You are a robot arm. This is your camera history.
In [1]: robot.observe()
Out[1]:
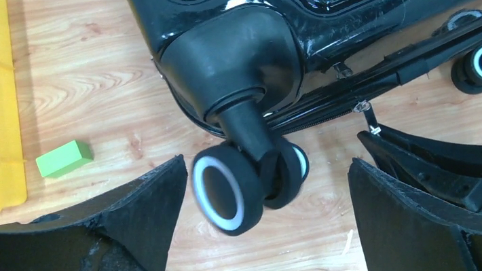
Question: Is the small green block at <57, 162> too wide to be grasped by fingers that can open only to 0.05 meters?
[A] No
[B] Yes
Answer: [A] No

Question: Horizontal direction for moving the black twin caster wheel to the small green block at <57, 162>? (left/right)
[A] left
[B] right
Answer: [A] left

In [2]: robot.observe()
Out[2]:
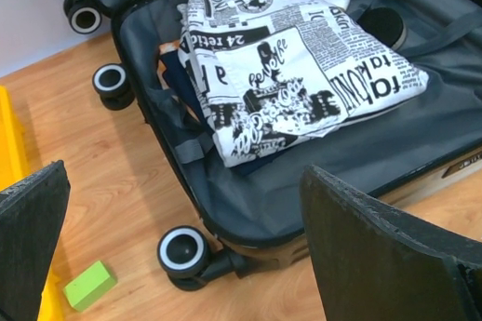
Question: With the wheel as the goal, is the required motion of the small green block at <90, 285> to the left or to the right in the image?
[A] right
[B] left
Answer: [A] right

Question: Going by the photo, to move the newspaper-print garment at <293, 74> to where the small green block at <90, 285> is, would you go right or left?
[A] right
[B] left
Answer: [B] left

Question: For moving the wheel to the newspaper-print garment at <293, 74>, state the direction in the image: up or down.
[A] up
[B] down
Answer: [A] up

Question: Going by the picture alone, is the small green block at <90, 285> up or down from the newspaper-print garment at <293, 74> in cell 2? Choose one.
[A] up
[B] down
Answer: [B] down

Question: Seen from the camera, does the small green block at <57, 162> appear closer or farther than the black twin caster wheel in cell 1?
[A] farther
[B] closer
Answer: [A] farther

